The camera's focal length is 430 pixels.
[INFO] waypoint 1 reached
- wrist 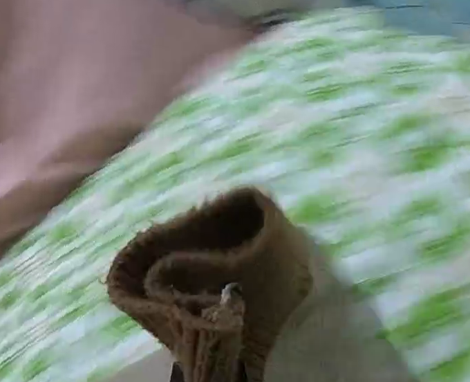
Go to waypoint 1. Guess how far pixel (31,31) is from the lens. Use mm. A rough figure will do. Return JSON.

{"estimate_mm": 387}

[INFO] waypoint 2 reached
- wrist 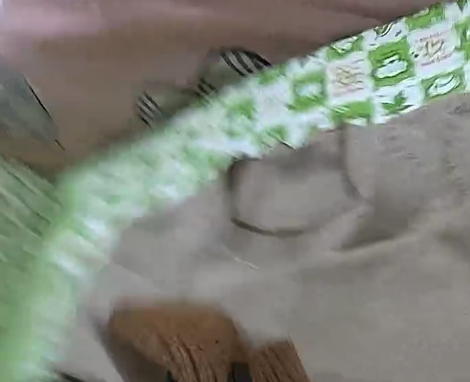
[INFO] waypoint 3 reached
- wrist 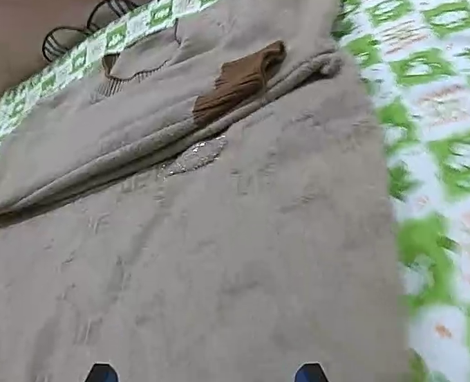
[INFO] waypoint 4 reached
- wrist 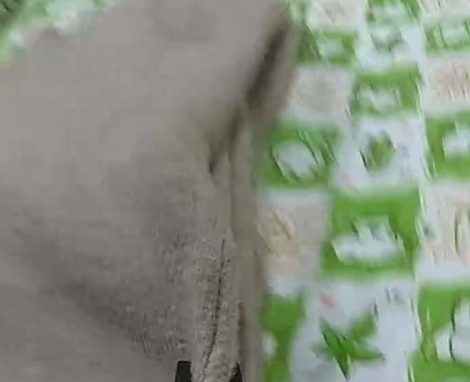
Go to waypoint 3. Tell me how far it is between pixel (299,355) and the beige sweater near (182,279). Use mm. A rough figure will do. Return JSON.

{"estimate_mm": 92}

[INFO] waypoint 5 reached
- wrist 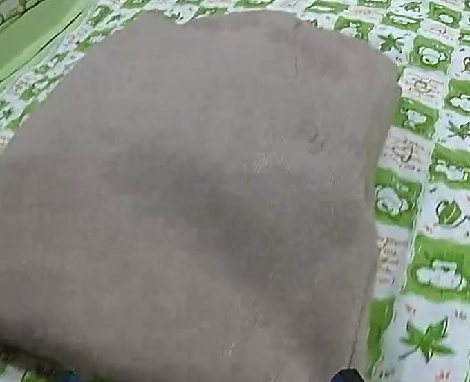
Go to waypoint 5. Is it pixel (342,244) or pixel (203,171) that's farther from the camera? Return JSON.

{"estimate": "pixel (203,171)"}

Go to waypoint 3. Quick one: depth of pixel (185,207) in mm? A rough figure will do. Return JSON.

{"estimate_mm": 276}

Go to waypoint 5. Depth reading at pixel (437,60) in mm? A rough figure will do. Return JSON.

{"estimate_mm": 345}

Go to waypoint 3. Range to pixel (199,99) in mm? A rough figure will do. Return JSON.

{"estimate_mm": 328}

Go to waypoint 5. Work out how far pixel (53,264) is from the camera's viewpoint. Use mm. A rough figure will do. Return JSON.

{"estimate_mm": 185}

